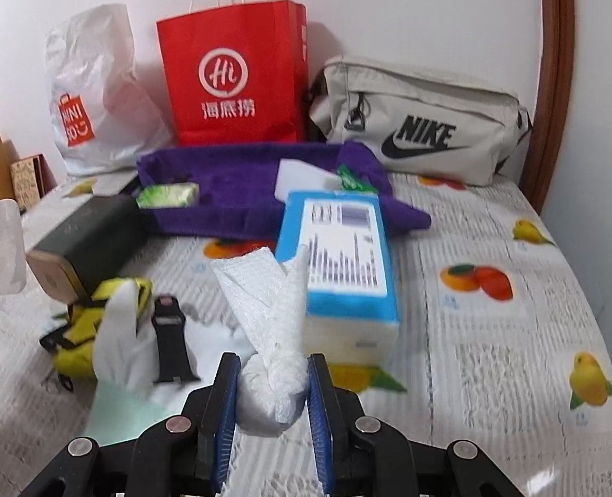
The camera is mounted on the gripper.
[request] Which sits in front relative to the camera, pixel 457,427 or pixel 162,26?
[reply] pixel 457,427
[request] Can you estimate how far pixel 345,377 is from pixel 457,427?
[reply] 9.1 cm
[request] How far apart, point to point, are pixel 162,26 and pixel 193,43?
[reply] 7.2 cm
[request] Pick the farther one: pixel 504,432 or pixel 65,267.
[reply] pixel 65,267
